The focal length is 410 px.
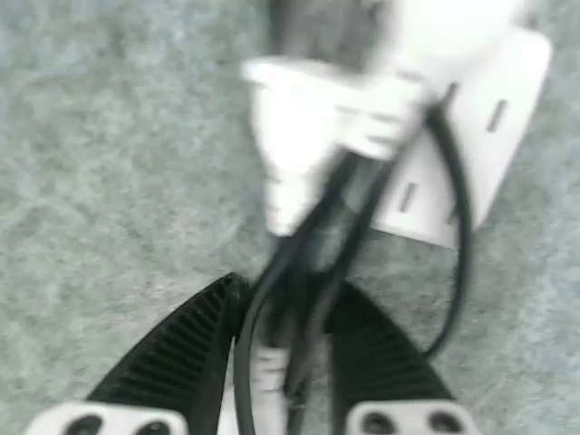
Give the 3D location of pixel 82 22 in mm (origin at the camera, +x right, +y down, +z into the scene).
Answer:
(-43, -39, 82)

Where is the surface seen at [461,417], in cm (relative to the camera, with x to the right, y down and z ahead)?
(3.0, 3.7, 7.5)

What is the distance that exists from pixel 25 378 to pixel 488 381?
0.15 meters

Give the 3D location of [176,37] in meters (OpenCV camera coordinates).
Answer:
(-0.025, -0.038, 0.086)

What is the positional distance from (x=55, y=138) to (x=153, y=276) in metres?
0.04

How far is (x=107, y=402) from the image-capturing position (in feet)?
0.25

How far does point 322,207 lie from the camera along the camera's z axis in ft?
0.33

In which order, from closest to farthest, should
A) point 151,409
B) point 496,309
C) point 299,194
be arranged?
point 151,409 < point 299,194 < point 496,309

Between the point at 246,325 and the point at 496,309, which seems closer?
the point at 246,325

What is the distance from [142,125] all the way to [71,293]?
0.05m

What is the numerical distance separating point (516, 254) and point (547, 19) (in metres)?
0.06

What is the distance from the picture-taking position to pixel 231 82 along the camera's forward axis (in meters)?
0.09

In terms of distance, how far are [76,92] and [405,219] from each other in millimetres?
85

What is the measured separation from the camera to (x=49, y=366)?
113 millimetres

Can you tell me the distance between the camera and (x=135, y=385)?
0.271ft

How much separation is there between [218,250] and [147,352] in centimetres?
3.0

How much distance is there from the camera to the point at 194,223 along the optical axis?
4.05 inches

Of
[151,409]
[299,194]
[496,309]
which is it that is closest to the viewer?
[151,409]

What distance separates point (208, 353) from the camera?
0.306ft

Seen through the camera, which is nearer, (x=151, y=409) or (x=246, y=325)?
(x=151, y=409)

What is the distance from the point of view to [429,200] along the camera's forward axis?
111 millimetres

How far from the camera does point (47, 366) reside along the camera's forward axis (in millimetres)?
113
